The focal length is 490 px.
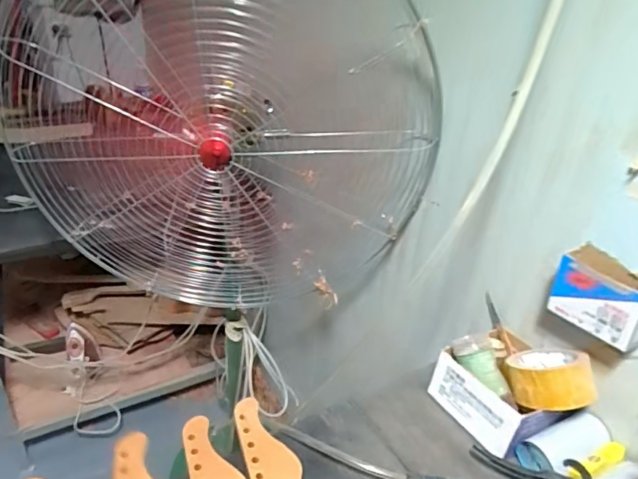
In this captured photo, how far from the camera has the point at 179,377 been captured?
1.664m

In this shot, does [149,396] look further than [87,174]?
Yes

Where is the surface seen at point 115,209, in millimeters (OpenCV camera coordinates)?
(-383, -57, 884)

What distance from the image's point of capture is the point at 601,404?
2.366ft

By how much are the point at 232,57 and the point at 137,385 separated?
1293 mm

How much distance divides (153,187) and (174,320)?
0.965 m

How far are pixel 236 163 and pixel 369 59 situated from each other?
0.888 feet

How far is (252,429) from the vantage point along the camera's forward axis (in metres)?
0.693

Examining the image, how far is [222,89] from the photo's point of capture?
2.444ft

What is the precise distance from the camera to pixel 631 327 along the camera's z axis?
618 mm

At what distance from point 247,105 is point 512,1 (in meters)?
0.418

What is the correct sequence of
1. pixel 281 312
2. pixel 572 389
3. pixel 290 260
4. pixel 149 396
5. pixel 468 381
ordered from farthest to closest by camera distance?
pixel 149 396
pixel 281 312
pixel 290 260
pixel 468 381
pixel 572 389

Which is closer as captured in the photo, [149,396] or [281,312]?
[281,312]

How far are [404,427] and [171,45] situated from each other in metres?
0.671

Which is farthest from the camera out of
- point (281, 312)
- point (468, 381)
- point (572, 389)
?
point (281, 312)

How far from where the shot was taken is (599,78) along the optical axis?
2.094ft

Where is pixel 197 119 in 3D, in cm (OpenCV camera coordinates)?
(-20.3, -19.9, 79.5)

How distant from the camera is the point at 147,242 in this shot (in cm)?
94.0

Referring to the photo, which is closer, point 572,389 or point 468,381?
point 572,389

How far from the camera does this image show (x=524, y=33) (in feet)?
2.766

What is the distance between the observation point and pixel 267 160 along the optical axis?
901mm

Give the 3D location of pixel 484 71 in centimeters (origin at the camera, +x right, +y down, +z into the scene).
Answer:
(29.7, -30.5, 90.7)

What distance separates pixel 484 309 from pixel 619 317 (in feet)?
1.433
